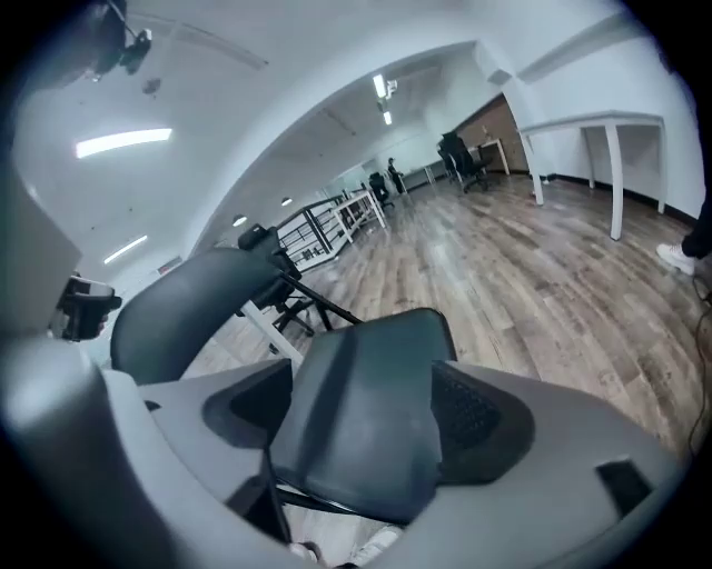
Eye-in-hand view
Relative to the camera, the surface at 272,233 sits at a depth of 164 centimetres.
